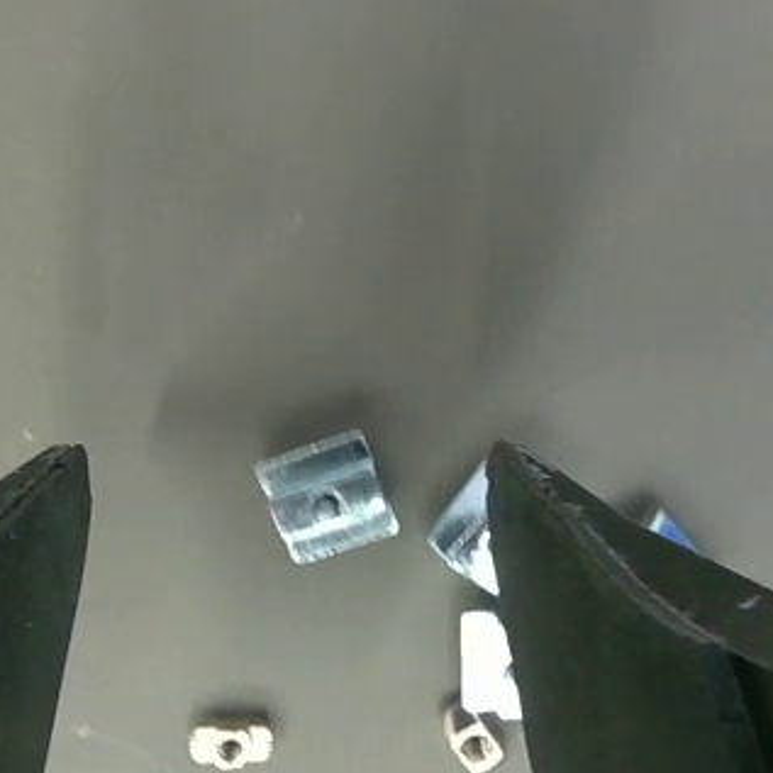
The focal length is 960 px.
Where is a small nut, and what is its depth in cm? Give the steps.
Position in the image: (474, 744)
Edges: (447, 708), (491, 766)
Apparent span = √((491 - 447)² + (766 - 708)²) = 73 px
Actual span ≈ 1.4 cm
Depth = focal length · actual span / apparent span = 960 · 1.4 / 73 = 18.4 cm
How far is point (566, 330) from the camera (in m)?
0.157
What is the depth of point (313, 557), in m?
0.171
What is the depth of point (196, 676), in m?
0.181
